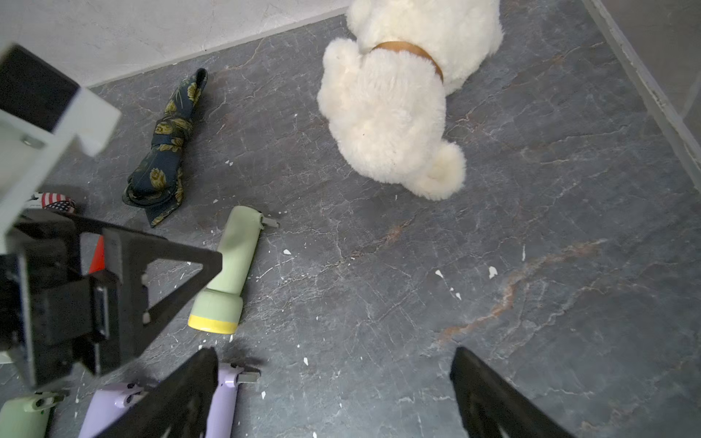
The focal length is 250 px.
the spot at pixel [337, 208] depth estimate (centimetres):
28
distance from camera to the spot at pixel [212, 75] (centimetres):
39
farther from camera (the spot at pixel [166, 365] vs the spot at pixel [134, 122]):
spot at pixel [134, 122]
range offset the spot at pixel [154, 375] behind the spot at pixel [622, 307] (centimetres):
6
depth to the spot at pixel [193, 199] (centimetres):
32
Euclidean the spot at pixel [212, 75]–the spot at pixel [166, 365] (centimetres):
38
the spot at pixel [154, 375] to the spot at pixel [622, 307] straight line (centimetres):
44
